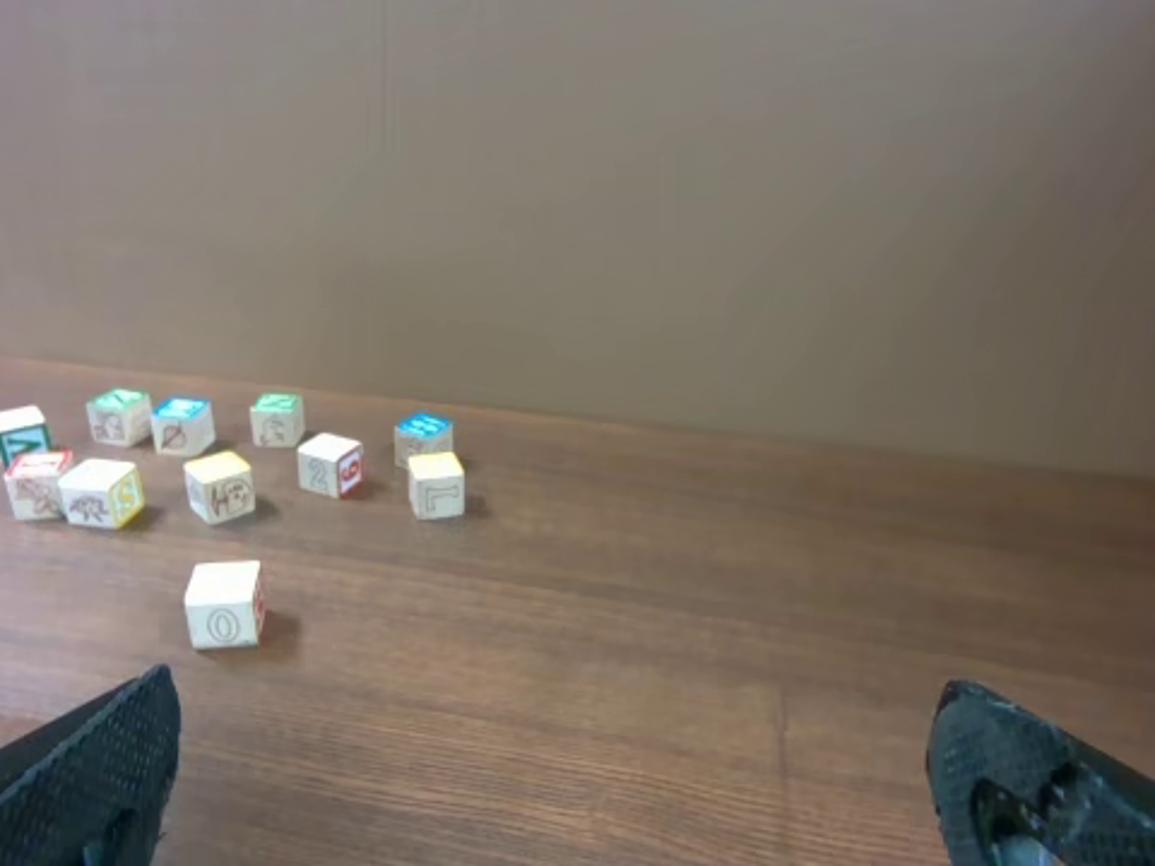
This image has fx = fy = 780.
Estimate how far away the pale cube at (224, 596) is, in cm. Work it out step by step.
True size ≈ 3.8 cm
Opposite edges: (222, 564), (228, 646)
Size in pixels = √((228 − 222)² + (646 − 564)²) = 82 px
Depth = focal length × true size / size in pixels = 780 × 3.8 / 82 = 36.1 cm
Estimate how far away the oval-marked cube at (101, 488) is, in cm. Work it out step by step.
True size ≈ 4.0 cm
Opposite edges: (101, 460), (101, 528)
Size in pixels = 528 − 460 = 68 px
Depth = focal length × true size / size in pixels = 780 × 4.0 / 68 = 45.9 cm
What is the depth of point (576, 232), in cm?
58.4
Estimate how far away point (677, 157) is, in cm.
55.2
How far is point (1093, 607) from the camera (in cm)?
43.9
